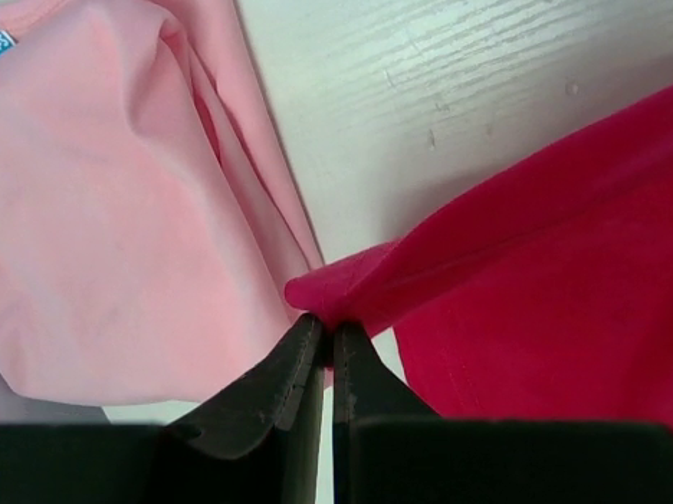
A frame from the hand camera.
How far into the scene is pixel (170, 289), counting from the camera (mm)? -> 266 millimetres
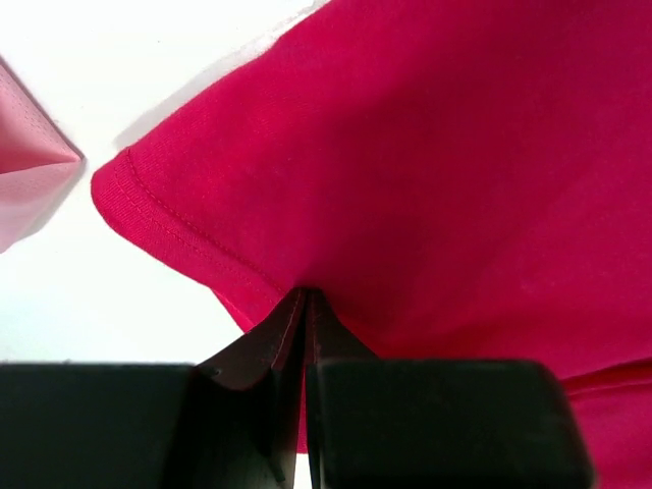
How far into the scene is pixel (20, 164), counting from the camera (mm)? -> 132 millimetres
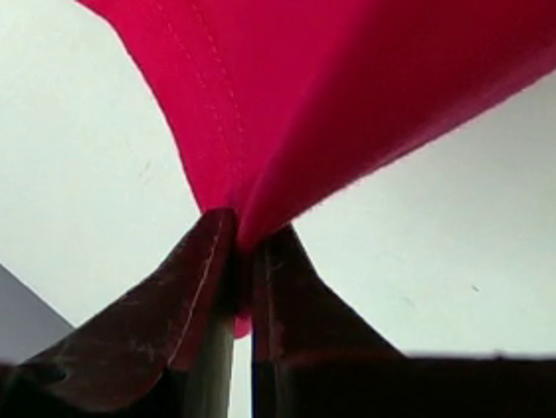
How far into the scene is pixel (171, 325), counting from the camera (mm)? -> 92 millimetres
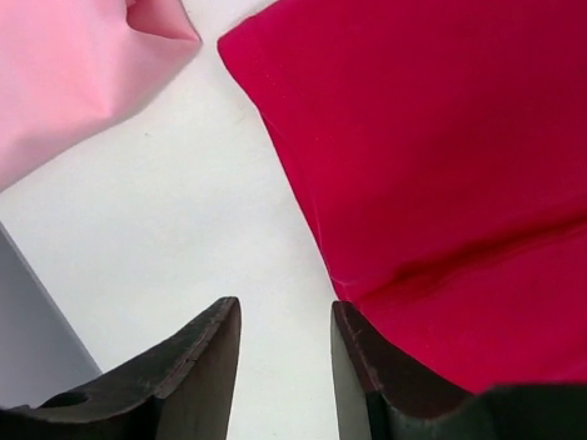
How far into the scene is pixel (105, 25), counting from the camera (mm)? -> 208 millimetres
